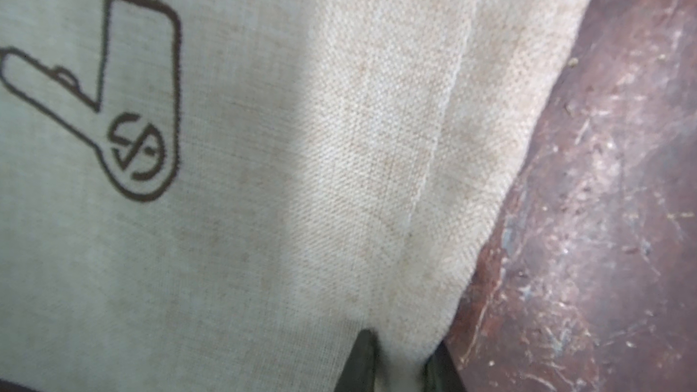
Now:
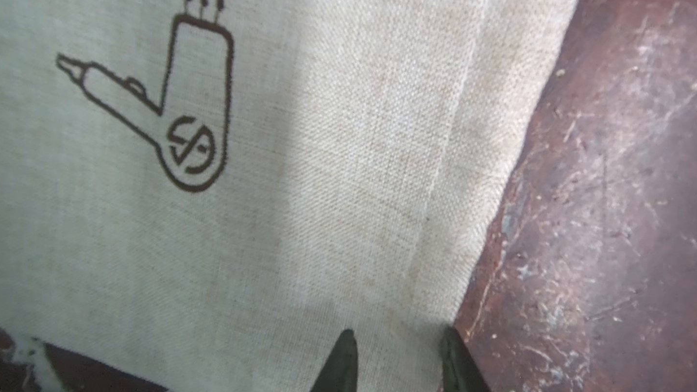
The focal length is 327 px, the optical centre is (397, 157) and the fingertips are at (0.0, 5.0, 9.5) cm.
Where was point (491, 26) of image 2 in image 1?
[490, 4]
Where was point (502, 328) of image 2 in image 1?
[501, 354]
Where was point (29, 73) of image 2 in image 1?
out of view
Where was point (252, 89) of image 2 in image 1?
[205, 81]
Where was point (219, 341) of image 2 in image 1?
[182, 368]
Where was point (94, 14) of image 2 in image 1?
out of view
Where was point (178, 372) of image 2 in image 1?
out of view
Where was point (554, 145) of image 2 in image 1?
[564, 148]
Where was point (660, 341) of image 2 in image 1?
[678, 368]
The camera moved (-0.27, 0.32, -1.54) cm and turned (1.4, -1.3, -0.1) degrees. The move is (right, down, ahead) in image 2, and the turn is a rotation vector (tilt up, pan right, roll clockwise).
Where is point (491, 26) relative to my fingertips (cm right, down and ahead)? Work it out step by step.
Same point in image 1: (490, 4)
Lens distortion: small, but non-square pixels can throw off triangulation
Depth by eye ≈ 8.9 cm
Right of the camera ≈ 2.5 cm
Down from the camera ≈ -3.3 cm
Offset = (right, down, depth) − fingertips = (2.5, -3.3, 8.9) − (0.0, 5.0, 9.5) = (2.5, -8.3, -0.6) cm
Is that point where the fingertips would close? no
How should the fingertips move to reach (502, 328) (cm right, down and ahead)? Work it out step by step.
Same point in image 1: (501, 354)
Lens distortion: small
Corrected for the turn = (501, 354) rotated by (-1.4, 1.3, 0.1) degrees = (511, 367)
Parallax in y = 367 − 328 = 39 px
Pixels from centre = 367 − 157 = 210 px
Depth = (focal length × move down − pixels from centre × move ahead) ÷ parallax = (327 × 0.32 − 210 × (-1.54)) ÷ 39 = (104.64 − (-323.4)) ÷ 39 = 428.04 ÷ 39 = 11.0 cm
Right of the camera ≈ 3.5 cm
Down from the camera ≈ 5.4 cm
Offset = (right, down, depth) − fingertips = (3.5, 5.4, 11.0) − (0.0, 5.0, 9.5) = (3.5, 0.4, 1.5) cm
Is that point where the fingertips would close? maybe
